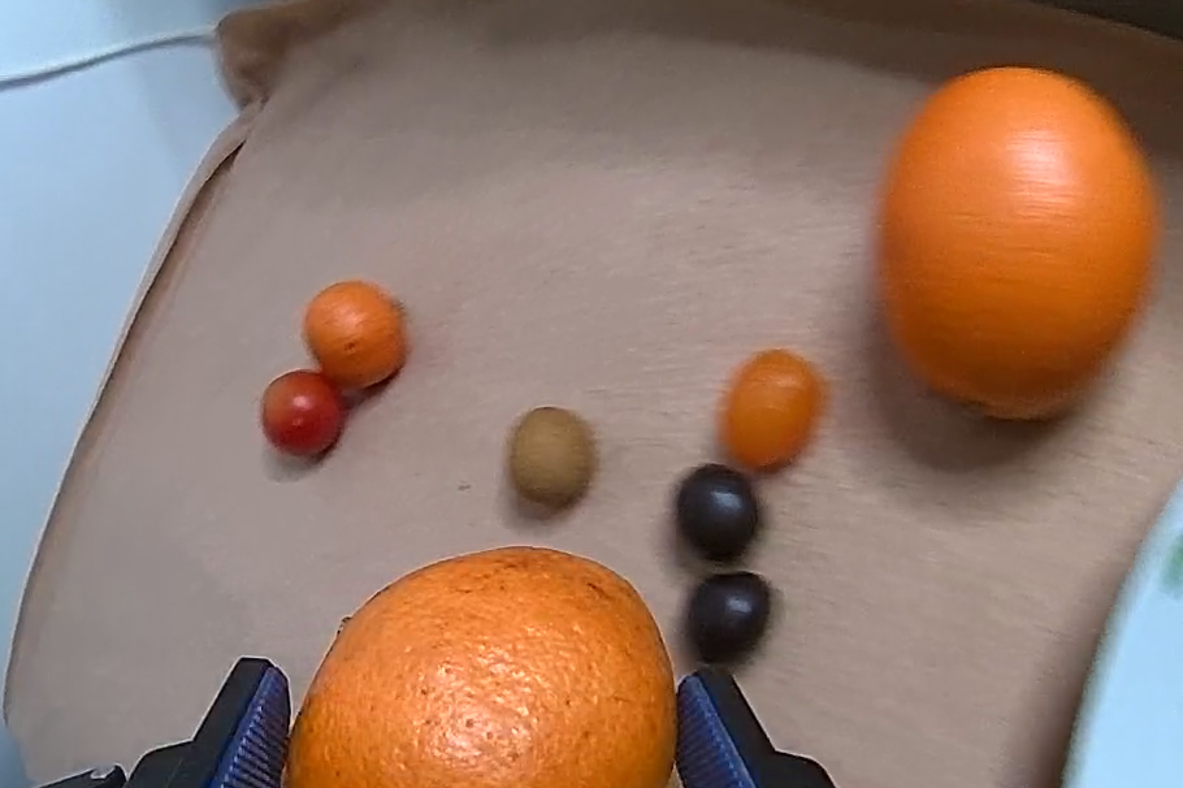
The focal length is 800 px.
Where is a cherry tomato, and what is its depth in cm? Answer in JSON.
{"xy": [298, 410], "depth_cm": 27.0}
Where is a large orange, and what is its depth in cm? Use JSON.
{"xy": [485, 732], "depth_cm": 10.1}
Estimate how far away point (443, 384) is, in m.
0.260
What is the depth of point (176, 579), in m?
0.315
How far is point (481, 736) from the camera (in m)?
0.101
